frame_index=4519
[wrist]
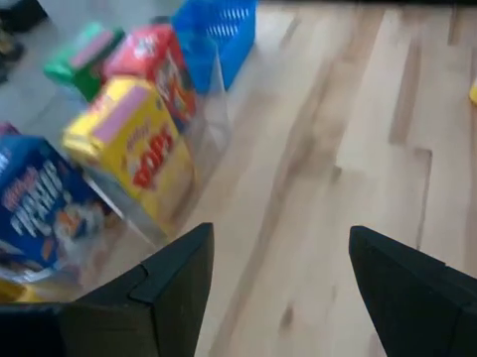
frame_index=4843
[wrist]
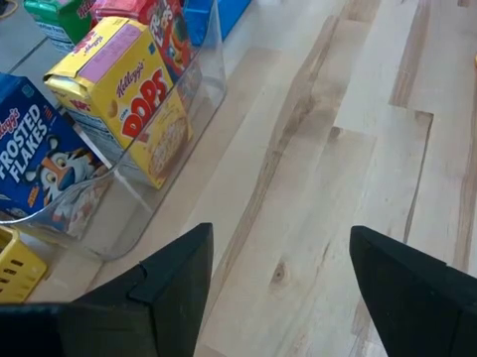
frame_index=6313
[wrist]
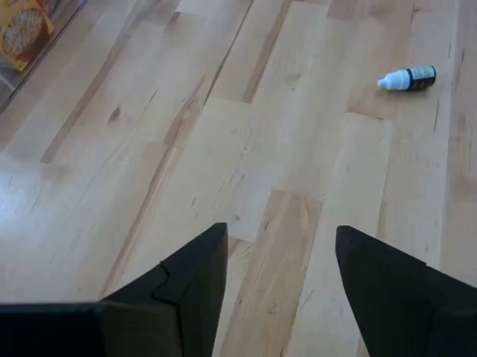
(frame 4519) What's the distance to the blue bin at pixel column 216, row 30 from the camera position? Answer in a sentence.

Seen from the camera, the blue bin at pixel column 216, row 30 lies at a depth of 49.9 centimeters.

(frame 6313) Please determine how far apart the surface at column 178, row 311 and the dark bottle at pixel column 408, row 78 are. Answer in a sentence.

In the real scene, the surface at column 178, row 311 and the dark bottle at pixel column 408, row 78 are separated by 29.6 centimeters, point to point.

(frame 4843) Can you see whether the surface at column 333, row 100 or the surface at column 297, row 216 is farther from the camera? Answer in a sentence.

Comparing how far the surface at column 333, row 100 and the surface at column 297, row 216 are from the camera, the farther is the surface at column 333, row 100.

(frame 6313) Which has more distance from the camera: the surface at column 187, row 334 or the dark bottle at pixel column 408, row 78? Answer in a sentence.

Seen from the camera, of the dark bottle at pixel column 408, row 78 and the surface at column 187, row 334 the further one is the dark bottle at pixel column 408, row 78.

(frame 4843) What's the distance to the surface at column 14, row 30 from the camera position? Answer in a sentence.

The z-distance from the camera to the surface at column 14, row 30 is 224.1 centimeters.

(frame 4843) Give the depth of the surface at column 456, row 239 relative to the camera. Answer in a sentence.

The camera sees the surface at column 456, row 239 at a depth of 23.7 centimeters.

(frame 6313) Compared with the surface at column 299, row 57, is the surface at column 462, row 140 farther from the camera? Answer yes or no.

no

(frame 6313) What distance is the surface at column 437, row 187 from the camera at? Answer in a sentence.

Looking through the camera, the surface at column 437, row 187 is about 24.8 centimeters away.

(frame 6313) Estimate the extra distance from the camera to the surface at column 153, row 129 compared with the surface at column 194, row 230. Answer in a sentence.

The front-to-back separation from the surface at column 194, row 230 back to the surface at column 153, row 129 is 5.1 centimeters.

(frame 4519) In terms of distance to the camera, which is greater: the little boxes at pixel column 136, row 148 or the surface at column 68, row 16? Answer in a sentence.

Checking the little boxes at pixel column 136, row 148 against the surface at column 68, row 16, the farther from the camera turns out to be the surface at column 68, row 16.

